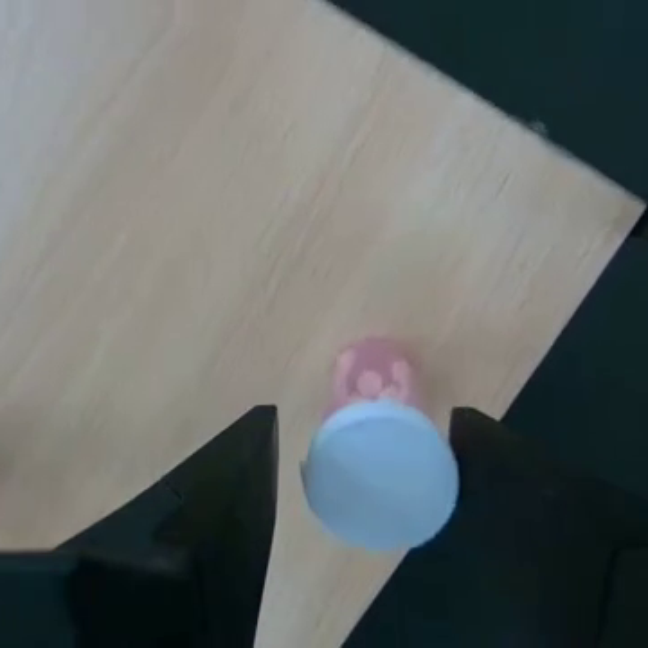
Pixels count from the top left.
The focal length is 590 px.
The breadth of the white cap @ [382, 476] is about 26 mm.
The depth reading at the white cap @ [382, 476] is 92 mm.
